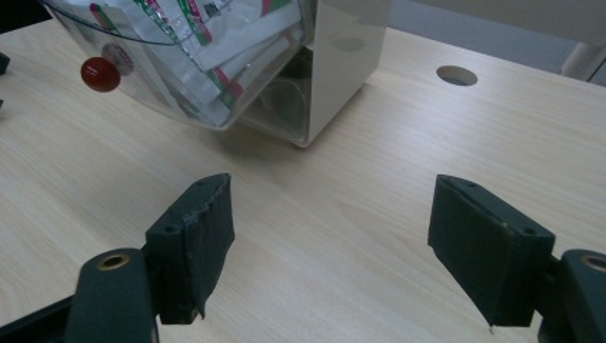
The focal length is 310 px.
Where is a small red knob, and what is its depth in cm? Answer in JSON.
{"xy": [99, 73], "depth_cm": 15.2}
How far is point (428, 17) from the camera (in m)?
2.04
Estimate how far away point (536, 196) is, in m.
0.25
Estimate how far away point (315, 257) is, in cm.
21.2
